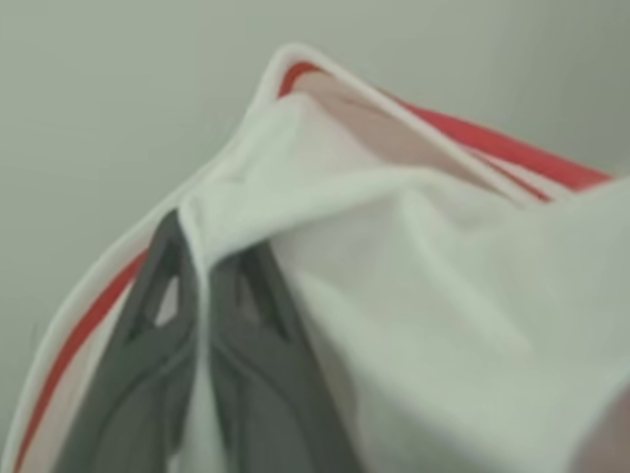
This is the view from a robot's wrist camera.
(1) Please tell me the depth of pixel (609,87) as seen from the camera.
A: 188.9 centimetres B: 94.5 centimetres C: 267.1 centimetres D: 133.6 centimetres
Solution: B
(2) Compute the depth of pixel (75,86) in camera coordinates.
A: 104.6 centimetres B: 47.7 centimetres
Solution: B
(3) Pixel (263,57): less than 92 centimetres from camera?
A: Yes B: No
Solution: A
